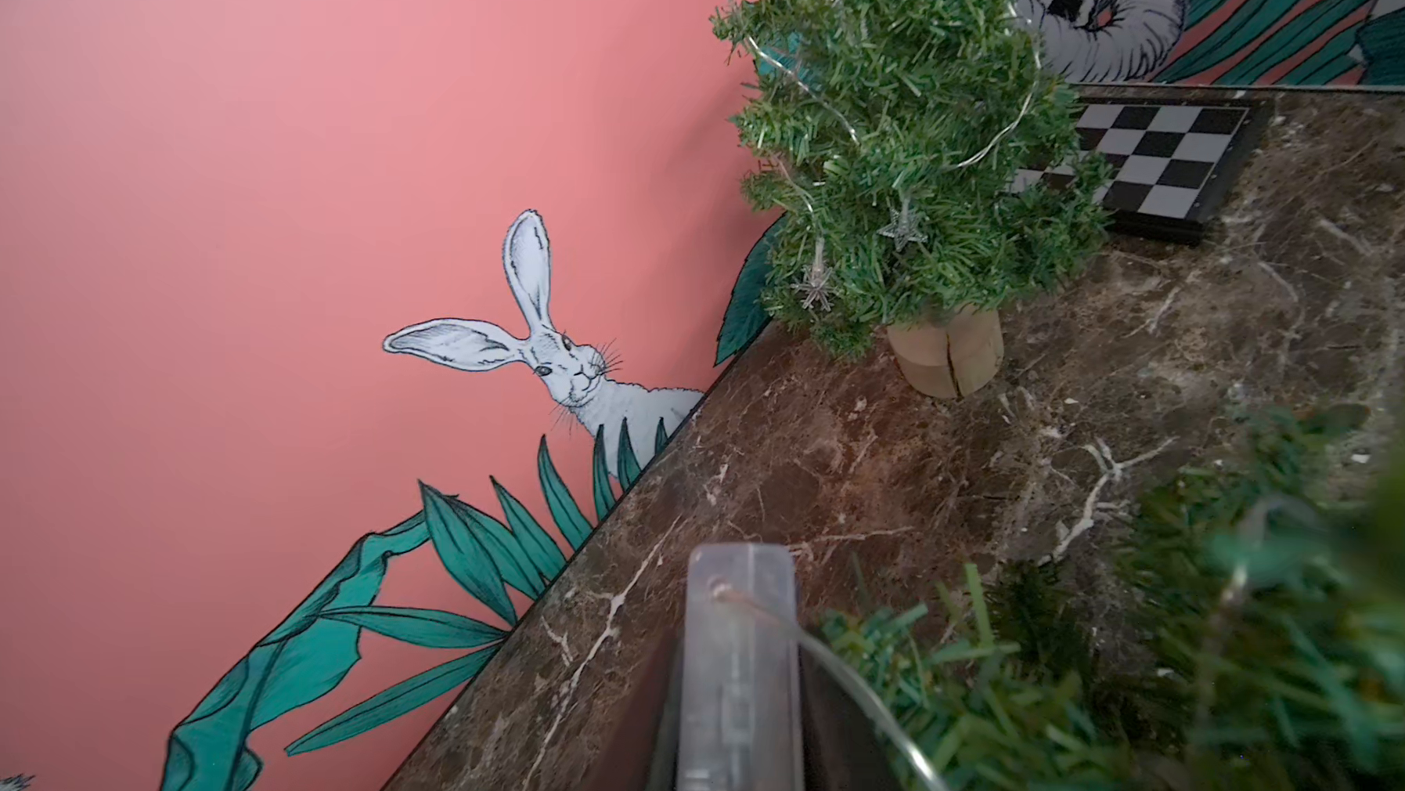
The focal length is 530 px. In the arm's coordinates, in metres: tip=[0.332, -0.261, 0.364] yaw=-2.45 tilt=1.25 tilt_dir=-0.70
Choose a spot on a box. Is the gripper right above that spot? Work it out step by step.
Box: at (736, 681)
Where the gripper would land: (738, 654)
Offset right in the picture ≈ 0.008 m
Offset up in the picture ≈ -0.008 m
Picture right, in the arm's axes = (cos(yaw), sin(yaw)) = (cos(-2.45), sin(-2.45)) = (-0.770, -0.638)
Picture up, in the arm's axes = (-sin(yaw), cos(yaw)) = (0.638, -0.770)
Move = offset right × picture right + offset up × picture up = 0.008 × (-0.770, -0.638) + (-0.008) × (0.638, -0.770) = (-0.011, 0.001) m
New position = tip + move = (0.332, -0.261) + (-0.011, 0.001) = (0.321, -0.260) m
Distance to move = √((-0.011)² + 0.001²) = 0.011 m
Lined up (within 0.02 m)? 0.011 < 0.02, so yes
